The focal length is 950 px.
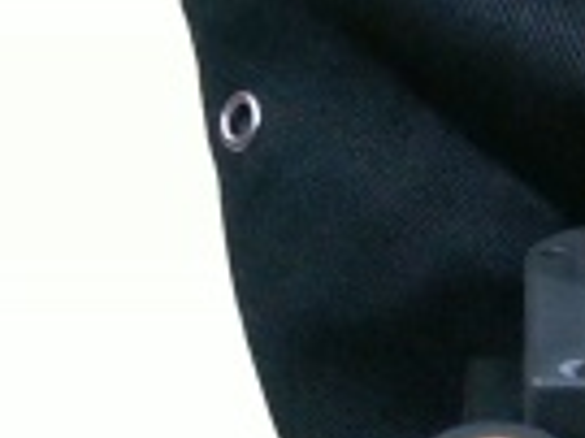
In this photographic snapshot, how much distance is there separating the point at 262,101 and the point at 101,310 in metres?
0.136

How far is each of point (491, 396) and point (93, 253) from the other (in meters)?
0.204

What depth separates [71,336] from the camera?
0.253 meters

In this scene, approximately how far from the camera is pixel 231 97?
0.464 feet

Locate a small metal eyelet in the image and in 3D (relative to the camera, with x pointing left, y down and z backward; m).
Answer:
(236, 119), at (0.007, -0.014, -0.140)

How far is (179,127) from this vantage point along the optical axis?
1.066 feet

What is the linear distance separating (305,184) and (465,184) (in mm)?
24

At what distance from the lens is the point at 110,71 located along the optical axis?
358mm

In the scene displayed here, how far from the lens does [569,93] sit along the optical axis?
9.7 cm

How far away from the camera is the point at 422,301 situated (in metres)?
0.114

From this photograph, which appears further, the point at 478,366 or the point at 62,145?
the point at 62,145

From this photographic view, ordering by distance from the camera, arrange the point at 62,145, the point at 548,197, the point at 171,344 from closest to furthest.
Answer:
the point at 548,197, the point at 171,344, the point at 62,145

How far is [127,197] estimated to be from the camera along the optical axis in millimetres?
296

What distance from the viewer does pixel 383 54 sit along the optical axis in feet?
0.396

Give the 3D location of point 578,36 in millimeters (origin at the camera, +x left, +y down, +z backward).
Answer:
(-30, -20, -98)

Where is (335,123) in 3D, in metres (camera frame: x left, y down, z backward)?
(-0.006, -0.012, -0.126)

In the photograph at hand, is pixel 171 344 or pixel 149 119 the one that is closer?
pixel 171 344

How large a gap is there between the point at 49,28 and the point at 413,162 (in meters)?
0.298
